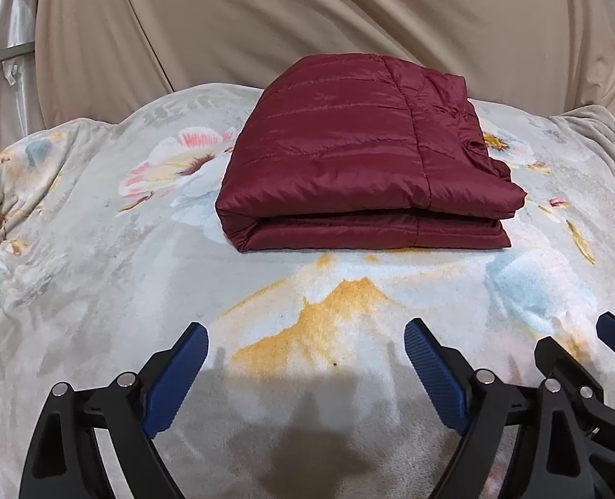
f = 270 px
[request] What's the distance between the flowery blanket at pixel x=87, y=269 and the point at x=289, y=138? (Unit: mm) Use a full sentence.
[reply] The distance from the flowery blanket at pixel x=87, y=269 to the point at x=289, y=138 is 236 mm.
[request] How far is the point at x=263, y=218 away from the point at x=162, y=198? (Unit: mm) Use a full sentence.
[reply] The point at x=263, y=218 and the point at x=162, y=198 are 186 mm apart.
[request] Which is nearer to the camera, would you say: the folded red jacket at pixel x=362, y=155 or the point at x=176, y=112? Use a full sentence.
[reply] Weighing the folded red jacket at pixel x=362, y=155 against the point at x=176, y=112 for camera distance, the nearer is the folded red jacket at pixel x=362, y=155.
